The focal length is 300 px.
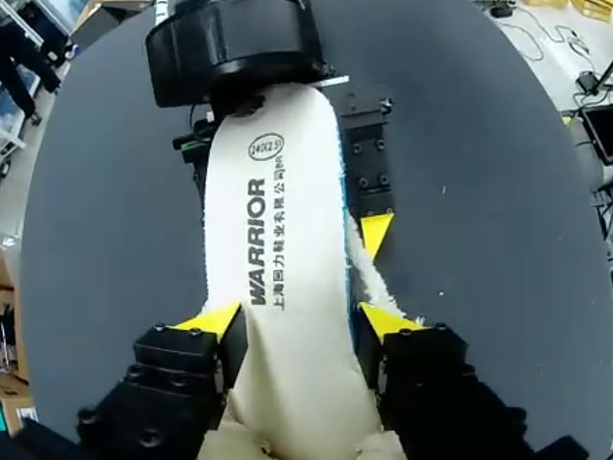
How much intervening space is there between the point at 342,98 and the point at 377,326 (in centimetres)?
10.8

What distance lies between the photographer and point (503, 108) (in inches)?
7.89

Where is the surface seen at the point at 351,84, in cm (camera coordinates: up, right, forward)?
(12.5, 4.0, 23.3)

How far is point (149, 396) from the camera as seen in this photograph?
5.8 cm

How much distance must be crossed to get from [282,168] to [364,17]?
0.248 metres

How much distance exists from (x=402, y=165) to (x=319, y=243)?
0.406 feet

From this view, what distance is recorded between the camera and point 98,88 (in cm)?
32.5

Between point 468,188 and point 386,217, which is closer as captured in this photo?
point 386,217

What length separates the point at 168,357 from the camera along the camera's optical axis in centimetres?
7.1

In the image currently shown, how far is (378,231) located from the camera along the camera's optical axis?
170mm

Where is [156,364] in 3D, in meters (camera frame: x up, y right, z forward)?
(-0.039, -0.042, 0.070)

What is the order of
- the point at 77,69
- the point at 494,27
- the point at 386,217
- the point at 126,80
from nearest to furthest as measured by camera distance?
1. the point at 386,217
2. the point at 494,27
3. the point at 126,80
4. the point at 77,69

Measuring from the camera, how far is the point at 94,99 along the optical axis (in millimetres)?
319

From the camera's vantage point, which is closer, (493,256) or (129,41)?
(493,256)

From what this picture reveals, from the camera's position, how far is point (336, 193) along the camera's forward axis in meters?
0.117

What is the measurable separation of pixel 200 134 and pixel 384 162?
11.1 centimetres

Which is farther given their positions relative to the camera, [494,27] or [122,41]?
[122,41]

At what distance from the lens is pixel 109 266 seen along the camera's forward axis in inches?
9.49

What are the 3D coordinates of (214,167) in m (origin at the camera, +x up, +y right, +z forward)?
(0.029, -0.043, 0.131)

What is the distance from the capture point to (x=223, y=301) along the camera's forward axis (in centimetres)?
12.6

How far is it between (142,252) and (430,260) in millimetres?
235

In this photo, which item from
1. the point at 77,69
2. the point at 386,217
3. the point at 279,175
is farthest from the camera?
the point at 77,69

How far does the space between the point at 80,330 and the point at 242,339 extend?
0.844 ft
